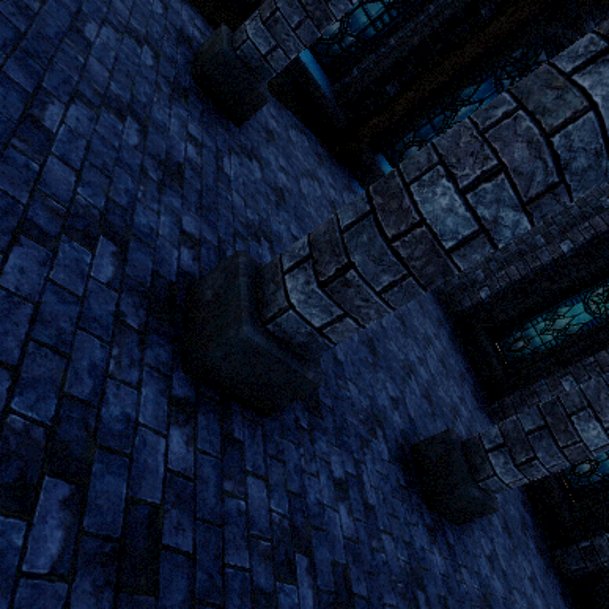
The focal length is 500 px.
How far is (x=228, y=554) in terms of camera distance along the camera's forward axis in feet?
7.75

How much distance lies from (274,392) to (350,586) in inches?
52.0

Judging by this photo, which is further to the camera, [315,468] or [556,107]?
[315,468]

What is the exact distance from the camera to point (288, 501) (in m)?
2.98

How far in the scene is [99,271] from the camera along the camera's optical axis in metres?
2.77

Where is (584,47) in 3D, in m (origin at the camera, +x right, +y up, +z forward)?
(1.25, 1.13, 2.32)

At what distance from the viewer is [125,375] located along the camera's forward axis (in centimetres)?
249

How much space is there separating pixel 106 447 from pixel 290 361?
1.09m

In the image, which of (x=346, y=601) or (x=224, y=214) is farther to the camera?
(x=224, y=214)

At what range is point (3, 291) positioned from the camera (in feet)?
7.24

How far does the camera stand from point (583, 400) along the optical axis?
437 centimetres

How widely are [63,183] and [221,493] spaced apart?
192 centimetres

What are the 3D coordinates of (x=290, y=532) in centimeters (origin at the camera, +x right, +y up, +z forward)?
(-8, -134, 283)

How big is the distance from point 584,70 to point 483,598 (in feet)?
15.1

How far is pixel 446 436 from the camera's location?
16.2ft

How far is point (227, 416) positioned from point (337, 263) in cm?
113

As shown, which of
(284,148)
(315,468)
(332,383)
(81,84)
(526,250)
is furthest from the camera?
(526,250)

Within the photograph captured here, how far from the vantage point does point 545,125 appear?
2224 millimetres

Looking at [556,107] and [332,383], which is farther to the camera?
[332,383]

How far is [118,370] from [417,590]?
2.85 m

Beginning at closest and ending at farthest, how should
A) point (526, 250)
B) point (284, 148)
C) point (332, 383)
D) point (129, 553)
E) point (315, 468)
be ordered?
point (129, 553)
point (315, 468)
point (332, 383)
point (284, 148)
point (526, 250)

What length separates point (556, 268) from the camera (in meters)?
11.1

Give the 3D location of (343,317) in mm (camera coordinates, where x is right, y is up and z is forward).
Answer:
(222, -82, 2787)
